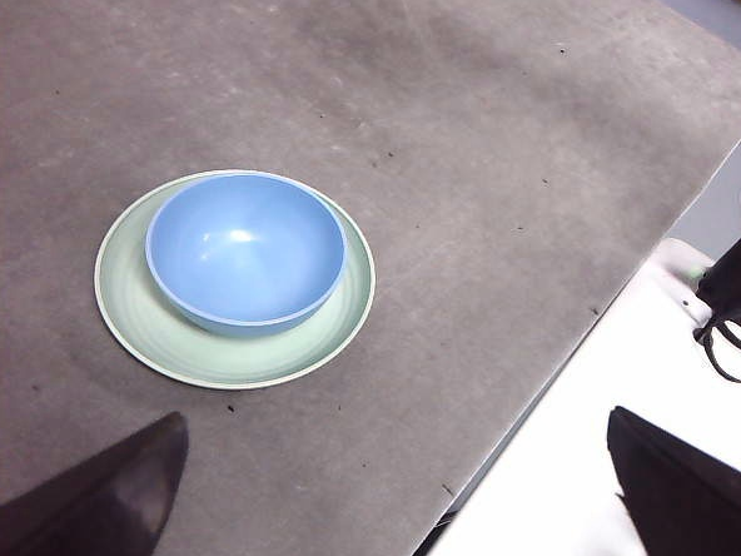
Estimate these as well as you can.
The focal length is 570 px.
1. Let me know the depth of the bowl located at (243,251). Reply in plain English.
The bowl located at (243,251) has a depth from the camera of 45.6 cm.
2. I need to center on the plate located at (154,327). Shift left or right? Reply in plain English.
The lateral correction needed for the plate located at (154,327) is to the left.
3. L/R offset to the bowl located at (243,251) from the tips? Reply in plain English.
The side offset from the fingertips to the bowl located at (243,251) works out to 12.7 cm left.
